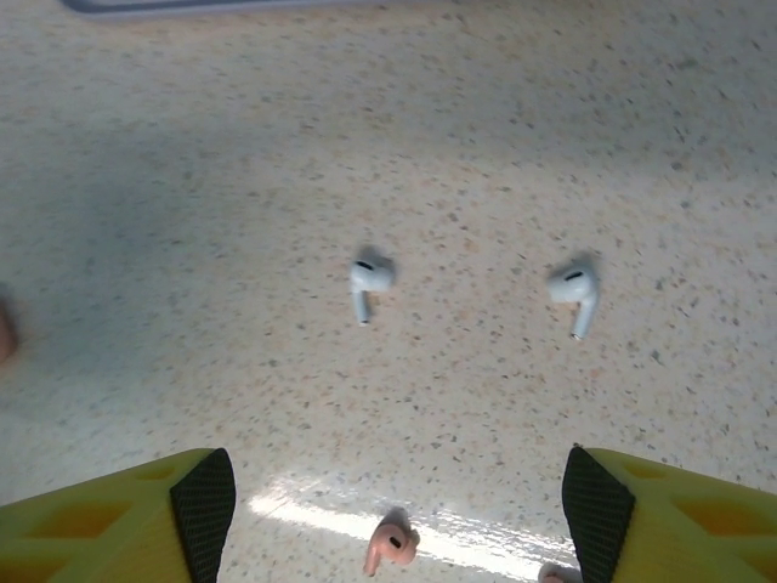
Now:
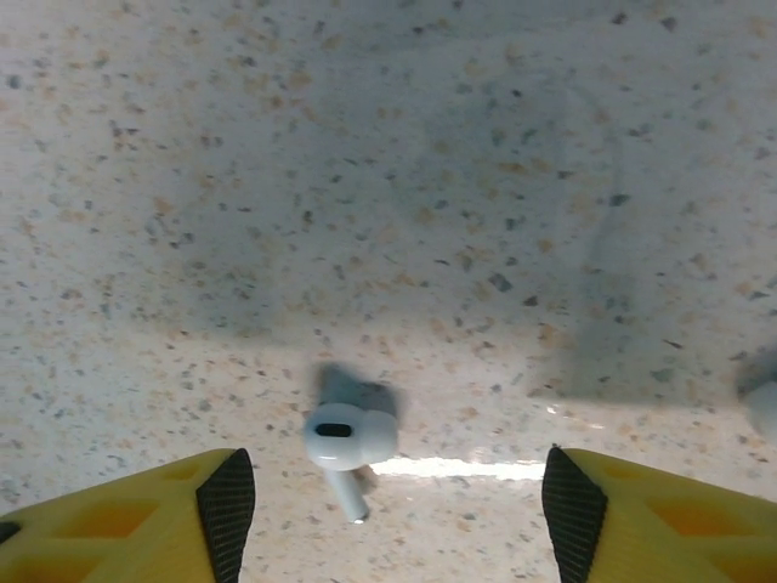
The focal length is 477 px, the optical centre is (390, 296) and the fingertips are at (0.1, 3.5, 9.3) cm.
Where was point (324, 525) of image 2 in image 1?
[342, 335]
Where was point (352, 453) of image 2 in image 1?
[370, 280]
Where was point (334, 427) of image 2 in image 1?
[362, 264]
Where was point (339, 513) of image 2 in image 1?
[352, 328]
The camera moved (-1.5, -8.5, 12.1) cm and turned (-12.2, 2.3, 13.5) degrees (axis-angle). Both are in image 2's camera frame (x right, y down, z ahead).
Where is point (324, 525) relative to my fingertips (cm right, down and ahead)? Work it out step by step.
Same point in image 1: (342, 335)
Lens distortion: small
Without the rotation = (342, 335) rotated by (12.2, -2.3, -13.5) degrees = (321, 246)
Disparity in y = 246 - 525 = -279 px
Pixels from centre = 246 - 296 = -50 px
Depth = (focal length · move down - pixels from centre · move ahead) / disparity = (477 · (-8.5) - (-50) · 12.1) / (-279) = (-4054.5 - (-605)) / (-279) = -3449.5 / (-279) = 12.4 cm
Right of the camera = (x - centre x) · depth / focal length = (324 - 390) · 12.4 / 477 = -1.7 cm
Down from the camera = (y - centre y) · depth / focal length = (525 - 296) · 12.4 / 477 = 6.0 cm
From the fingertips = (right, down, depth) - fingertips = (-1.7, 6.0, 12.4) - (0.1, 3.5, 9.3) = (-1.8, 2.5, 3.1) cm
Between the fingers? no
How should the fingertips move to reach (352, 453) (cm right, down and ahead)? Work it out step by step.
Same point in image 1: (370, 280)
Lens distortion: small
Without the rotation = (370, 280) rotated by (12.2, -2.3, -13.5) degrees = (335, 184)
Disparity in y = 184 - 453 = -269 px
Pixels from centre = 184 - 296 = -112 px
Depth = (focal length · move down - pixels from centre · move ahead) / disparity = (477 · (-8.5) - (-112) · 12.1) / (-269) = (-4054.5 - (-1355.2)) / (-269) = -2699.3 / (-269) = 10.0 cm
Right of the camera = (x - centre x) · depth / focal length = (352 - 390) · 10.0 / 477 = -0.8 cm
Down from the camera = (y - centre y) · depth / focal length = (453 - 296) · 10.0 / 477 = 3.3 cm
From the fingertips = (right, down, depth) - fingertips = (-0.8, 3.3, 10.0) - (0.1, 3.5, 9.3) = (-0.9, -0.2, 0.7) cm
Between the fingers? maybe
